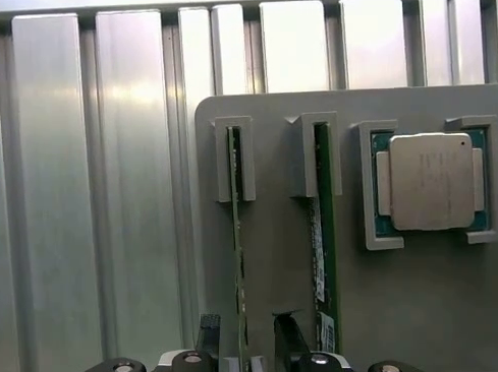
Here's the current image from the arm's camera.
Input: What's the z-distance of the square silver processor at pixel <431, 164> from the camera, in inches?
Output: 7.0 inches
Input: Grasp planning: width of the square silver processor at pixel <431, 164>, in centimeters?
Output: 3.8 centimeters
